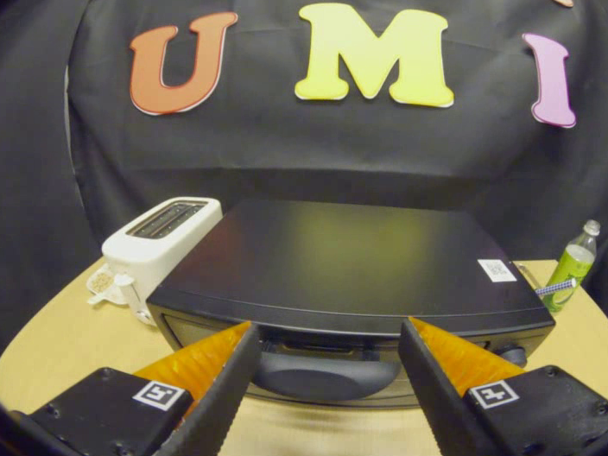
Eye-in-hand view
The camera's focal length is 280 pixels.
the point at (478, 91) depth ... 448 millimeters
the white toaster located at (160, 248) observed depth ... 303 millimeters
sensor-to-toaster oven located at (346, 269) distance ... 217 millimeters
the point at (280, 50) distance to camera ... 483 millimeters
